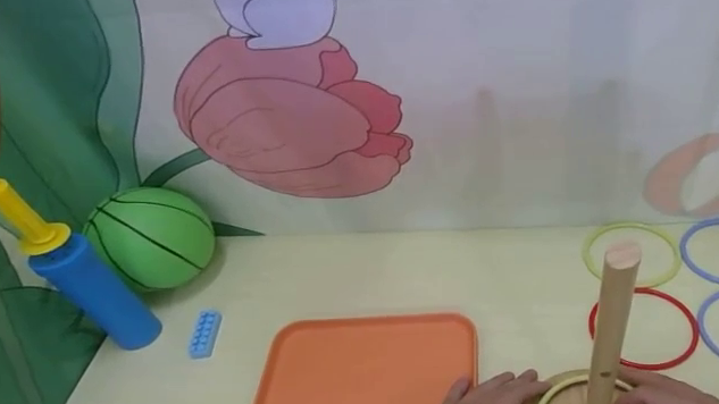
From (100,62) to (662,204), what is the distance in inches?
23.57

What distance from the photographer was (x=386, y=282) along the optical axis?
2.257 ft

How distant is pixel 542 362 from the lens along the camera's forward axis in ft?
1.85

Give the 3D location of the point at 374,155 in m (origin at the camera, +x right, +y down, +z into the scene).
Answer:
(0.018, -0.055, 0.644)

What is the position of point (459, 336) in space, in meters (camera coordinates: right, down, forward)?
(0.103, 0.156, 0.599)

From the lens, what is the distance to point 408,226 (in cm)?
73.8

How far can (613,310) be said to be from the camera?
0.33 meters

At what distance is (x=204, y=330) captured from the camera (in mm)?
682

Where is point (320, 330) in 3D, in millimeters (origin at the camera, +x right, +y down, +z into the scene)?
(-41, 157, 657)

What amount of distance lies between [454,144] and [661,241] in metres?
0.28

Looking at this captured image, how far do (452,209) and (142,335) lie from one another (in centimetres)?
38.2

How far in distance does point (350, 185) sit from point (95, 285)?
282 millimetres

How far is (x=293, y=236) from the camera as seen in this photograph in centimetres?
79.2

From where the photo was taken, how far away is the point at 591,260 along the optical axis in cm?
64.8

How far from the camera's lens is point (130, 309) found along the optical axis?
2.248ft

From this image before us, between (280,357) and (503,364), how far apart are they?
235 mm

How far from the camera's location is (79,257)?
632 mm
